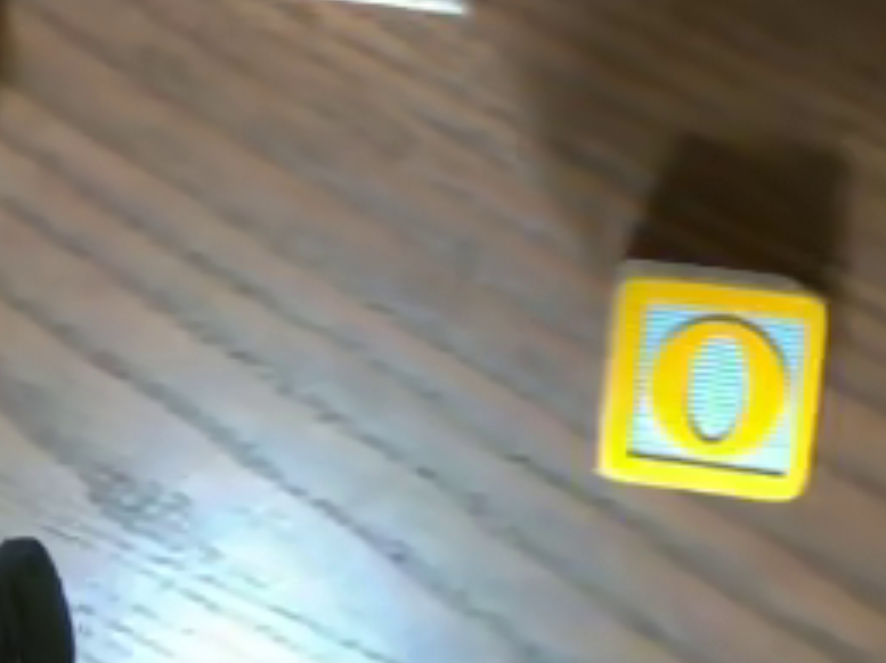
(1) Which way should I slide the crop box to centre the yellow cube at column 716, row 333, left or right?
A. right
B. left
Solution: A.
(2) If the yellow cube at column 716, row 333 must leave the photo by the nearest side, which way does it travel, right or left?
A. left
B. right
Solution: B.
